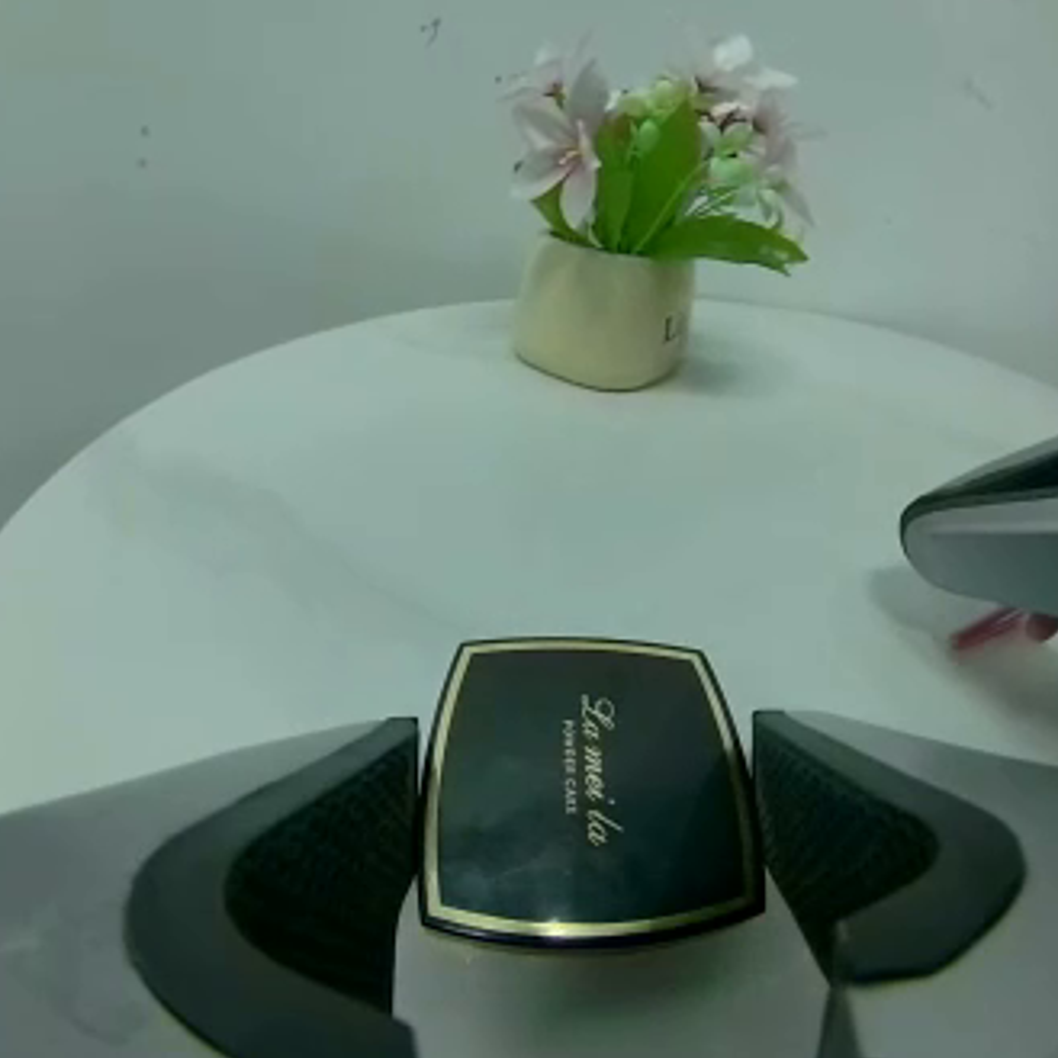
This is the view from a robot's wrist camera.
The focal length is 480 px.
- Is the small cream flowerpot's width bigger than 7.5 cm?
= yep
